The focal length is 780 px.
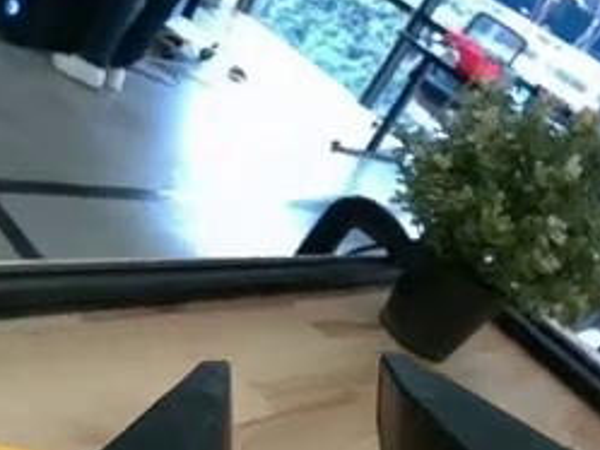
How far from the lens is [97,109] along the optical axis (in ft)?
10.09

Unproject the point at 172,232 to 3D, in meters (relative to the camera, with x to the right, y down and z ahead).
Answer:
(-0.421, 0.025, 2.528)

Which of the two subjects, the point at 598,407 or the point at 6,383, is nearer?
the point at 6,383

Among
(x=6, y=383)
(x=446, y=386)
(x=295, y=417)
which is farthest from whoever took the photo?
(x=295, y=417)

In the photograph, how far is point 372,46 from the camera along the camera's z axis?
183.23 inches

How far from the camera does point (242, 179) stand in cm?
329.8

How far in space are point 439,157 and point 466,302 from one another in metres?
0.11

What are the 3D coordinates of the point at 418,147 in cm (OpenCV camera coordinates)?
(8.6, -5.7, 59.4)

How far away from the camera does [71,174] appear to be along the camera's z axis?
246.5 cm

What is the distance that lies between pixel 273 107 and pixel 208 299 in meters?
4.08

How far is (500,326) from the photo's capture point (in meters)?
0.80

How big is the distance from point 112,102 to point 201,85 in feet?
3.23

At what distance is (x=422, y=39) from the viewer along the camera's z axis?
453.5 centimetres

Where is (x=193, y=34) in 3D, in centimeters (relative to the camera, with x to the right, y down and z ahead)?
(-57.5, -101.5, 419.0)

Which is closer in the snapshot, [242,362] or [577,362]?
[242,362]

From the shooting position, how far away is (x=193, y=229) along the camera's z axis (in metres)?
2.62

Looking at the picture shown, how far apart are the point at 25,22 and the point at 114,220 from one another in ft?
4.19

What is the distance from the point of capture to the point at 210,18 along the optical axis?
15.382 ft

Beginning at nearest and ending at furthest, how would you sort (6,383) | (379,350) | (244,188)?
(6,383) < (379,350) < (244,188)

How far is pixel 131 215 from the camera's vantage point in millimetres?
2474

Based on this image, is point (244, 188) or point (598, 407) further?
point (244, 188)

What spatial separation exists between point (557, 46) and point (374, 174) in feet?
3.83

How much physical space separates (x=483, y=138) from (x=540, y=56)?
13.214 feet
